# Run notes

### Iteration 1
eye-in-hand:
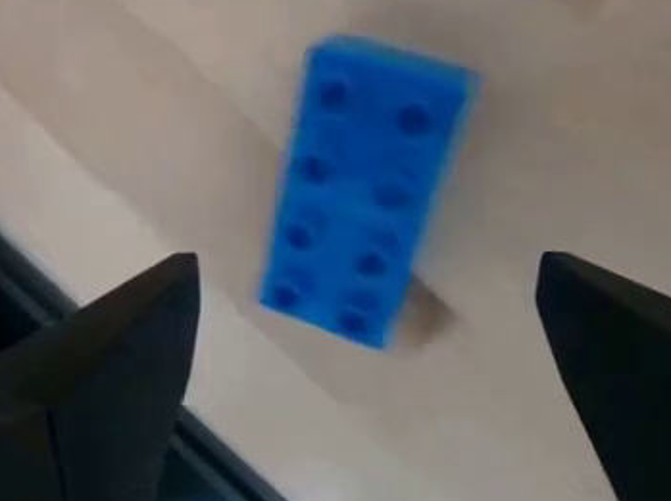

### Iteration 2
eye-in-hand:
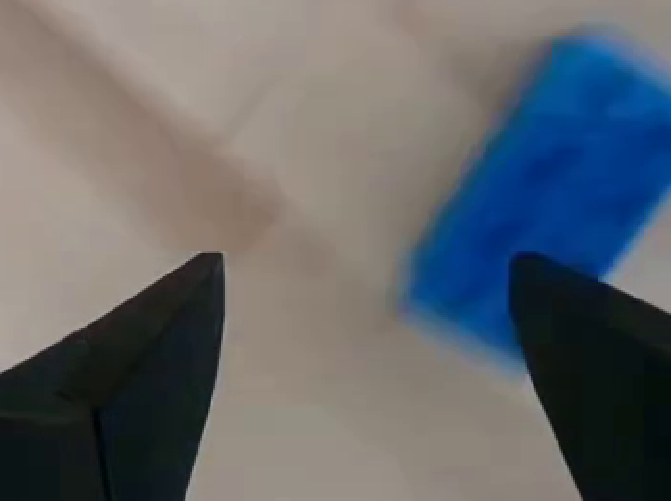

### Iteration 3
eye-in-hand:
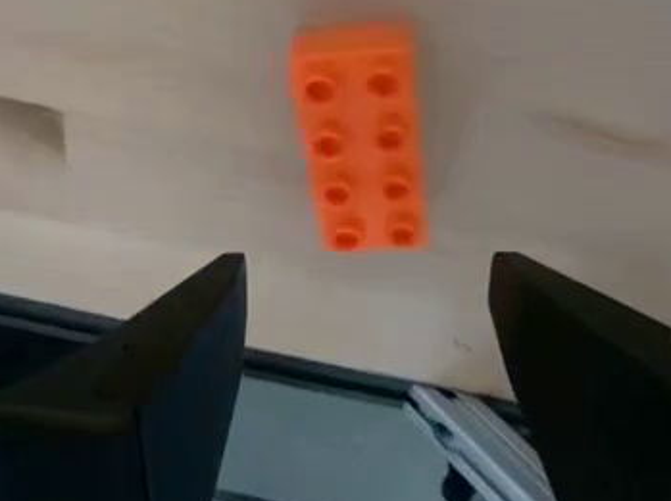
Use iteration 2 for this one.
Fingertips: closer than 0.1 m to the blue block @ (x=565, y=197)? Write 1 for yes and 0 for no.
1
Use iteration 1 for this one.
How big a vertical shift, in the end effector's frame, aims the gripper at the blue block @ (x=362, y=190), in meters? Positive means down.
-0.007
